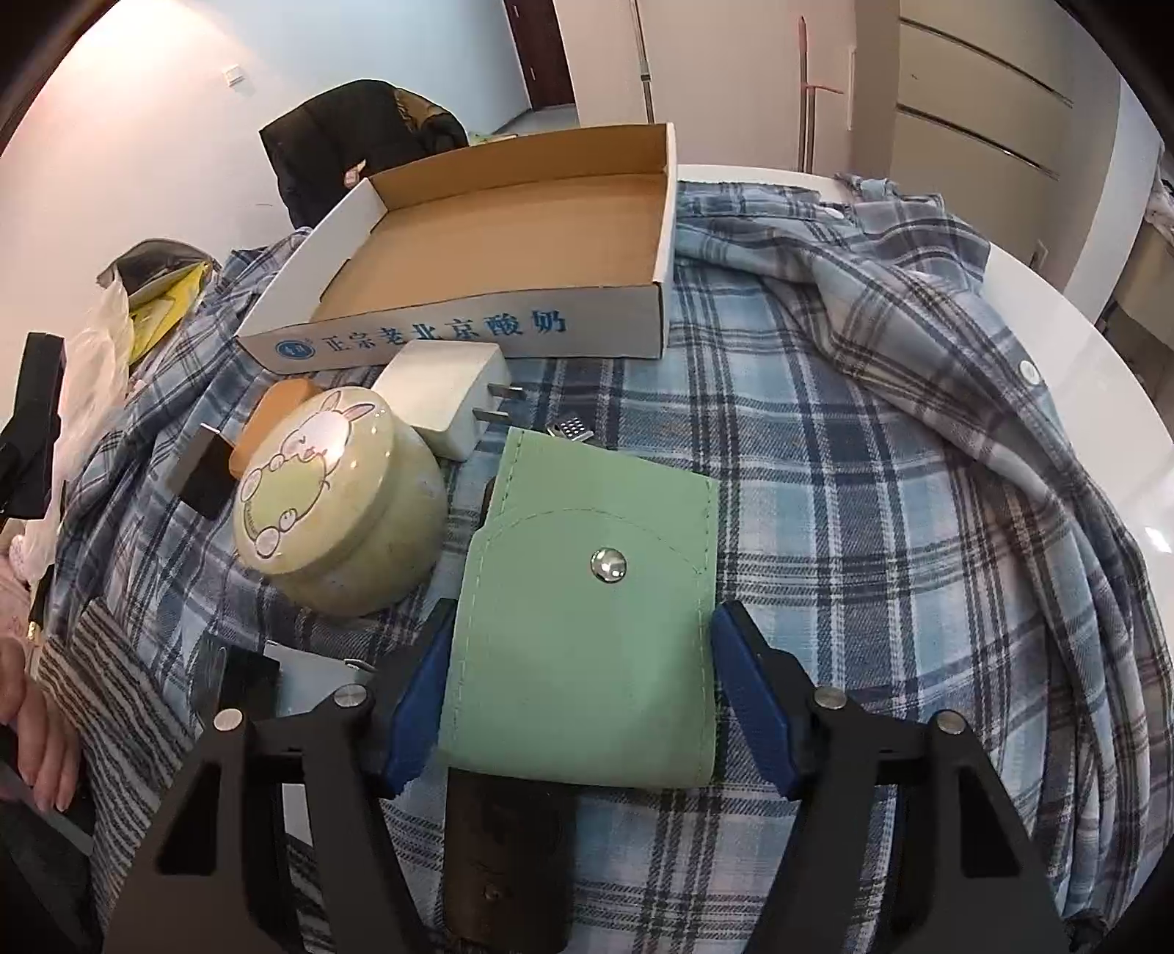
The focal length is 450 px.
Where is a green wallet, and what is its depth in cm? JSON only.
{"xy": [580, 677], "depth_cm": 9.9}
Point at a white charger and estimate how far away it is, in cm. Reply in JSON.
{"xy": [446, 389], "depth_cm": 16.0}
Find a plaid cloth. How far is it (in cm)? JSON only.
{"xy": [915, 531], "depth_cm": 12.3}
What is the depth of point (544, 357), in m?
0.186
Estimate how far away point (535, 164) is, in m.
0.254
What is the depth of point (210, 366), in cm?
25.1
